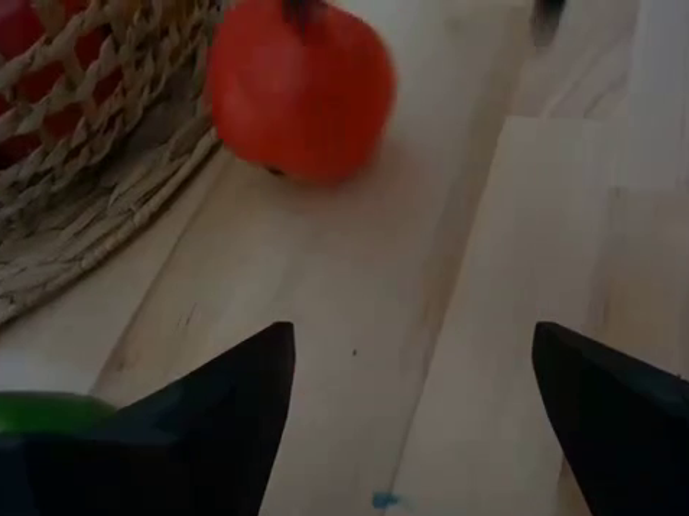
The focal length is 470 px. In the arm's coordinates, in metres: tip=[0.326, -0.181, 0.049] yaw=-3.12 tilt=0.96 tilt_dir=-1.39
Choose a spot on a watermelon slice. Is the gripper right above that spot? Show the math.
Watermelon slice: pixel (19, 412)
Spot straight below the gripper: (445, 416)
Offset right in the picture ≈ -0.140 m
Offset up in the picture ≈ 0.000 m
Picture right, in the arm's axes = (cos(yaw), sin(yaw)) = (cos(-3.12), sin(-3.12)) = (-1.000, -0.022)
Picture up, in the arm's axes = (-sin(yaw), cos(yaw)) = (0.022, -1.000)
Move = offset right × picture right + offset up × picture up = -0.140 × (-1.000, -0.022) + 0.000 × (0.022, -1.000) = (0.140, 0.003) m
Target = tip + move = (0.326, -0.181) + (0.140, 0.003) = (0.466, -0.178) m
Distance to move = √(0.140² + 0.003²) = 0.140 m
Lined up (within 0.02 m)? 0.140 ≥ 0.02, so no
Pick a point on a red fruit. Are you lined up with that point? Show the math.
Red fruit: pixel (302, 81)
Spot straight below the gripper: (445, 416)
Offset right in the picture ≈ -0.039 m
Offset up in the picture ≈ 0.109 m
Picture right, in the arm's axes = (cos(yaw), sin(yaw)) = (cos(-3.12), sin(-3.12)) = (-1.000, -0.022)
Picture up, in the arm's axes = (-sin(yaw), cos(yaw)) = (0.022, -1.000)
Move = offset right × picture right + offset up × picture up = -0.039 × (-1.000, -0.022) + 0.109 × (0.022, -1.000) = (0.041, -0.108) m
Target = tip + move = (0.326, -0.181) + (0.041, -0.108) = (0.367, -0.289) m
Distance to move = √(0.041² + (-0.108)²) = 0.116 m
Lined up (within 0.02 m)? 0.116 ≥ 0.02, so no
